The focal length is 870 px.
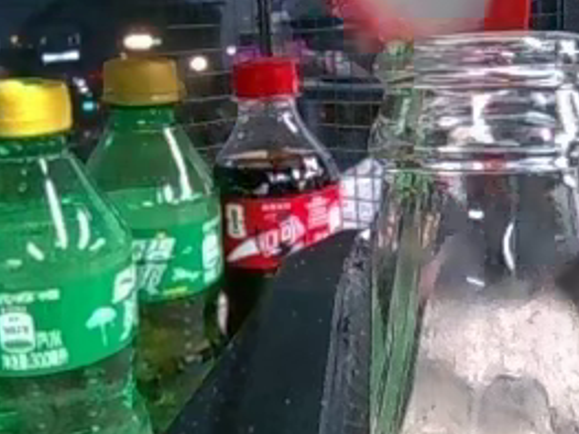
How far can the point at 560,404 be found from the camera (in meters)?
0.096

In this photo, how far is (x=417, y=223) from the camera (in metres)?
0.107

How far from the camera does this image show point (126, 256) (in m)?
0.332

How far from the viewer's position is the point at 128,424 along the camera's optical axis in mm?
344

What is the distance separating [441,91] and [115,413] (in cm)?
26.3

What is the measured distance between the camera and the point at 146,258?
1.239 ft

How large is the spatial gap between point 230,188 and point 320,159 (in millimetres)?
45

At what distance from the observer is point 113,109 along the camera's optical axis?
1.257 ft

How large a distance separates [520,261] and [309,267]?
0.025m

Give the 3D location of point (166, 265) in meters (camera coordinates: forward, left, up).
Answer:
(0.379, 0.050, -0.020)

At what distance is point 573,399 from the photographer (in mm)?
95

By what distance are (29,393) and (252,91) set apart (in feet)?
0.538

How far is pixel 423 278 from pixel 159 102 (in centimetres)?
28.7

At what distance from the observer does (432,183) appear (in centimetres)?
10.6

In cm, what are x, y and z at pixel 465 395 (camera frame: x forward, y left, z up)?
(10.0, -2.1, -2.1)

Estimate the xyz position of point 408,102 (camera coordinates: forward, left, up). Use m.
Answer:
(0.106, -0.015, 0.014)

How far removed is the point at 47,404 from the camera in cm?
32.5
